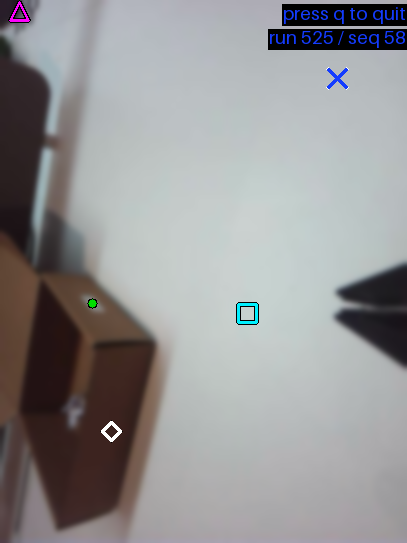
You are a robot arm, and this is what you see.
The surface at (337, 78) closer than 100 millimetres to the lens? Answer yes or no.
No.
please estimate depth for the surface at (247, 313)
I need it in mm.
Approximately 282 millimetres.
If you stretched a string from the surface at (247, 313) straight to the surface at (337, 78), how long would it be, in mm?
Approximately 163 millimetres.
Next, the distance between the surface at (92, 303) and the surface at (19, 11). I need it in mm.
Approximately 898 millimetres.
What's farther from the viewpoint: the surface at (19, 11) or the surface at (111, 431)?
The surface at (19, 11).
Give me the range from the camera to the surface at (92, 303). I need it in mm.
Approximately 420 millimetres.
